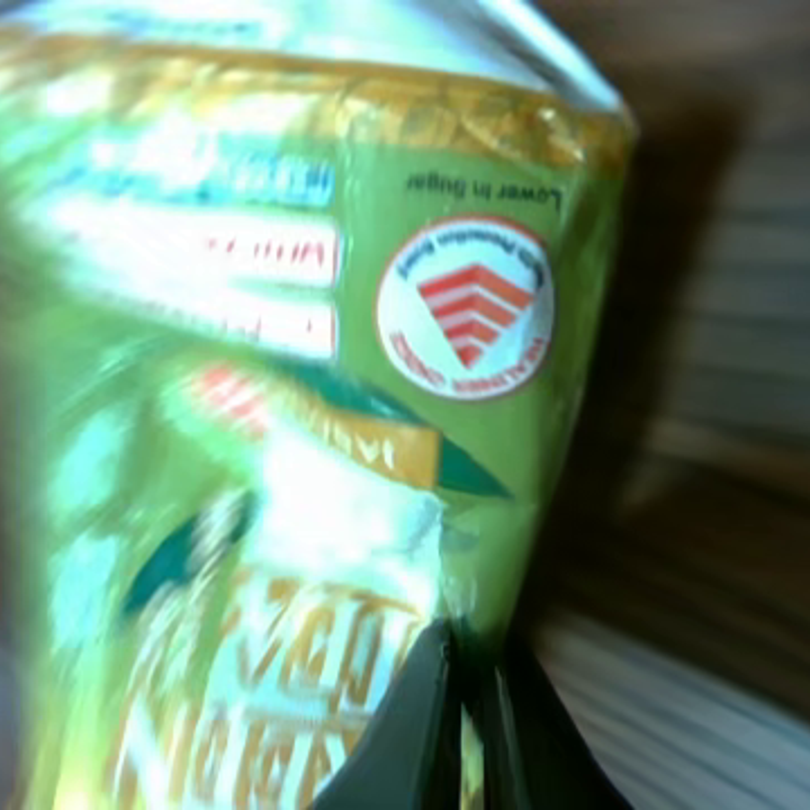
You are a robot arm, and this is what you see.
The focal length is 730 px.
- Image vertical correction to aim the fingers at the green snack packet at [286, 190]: up
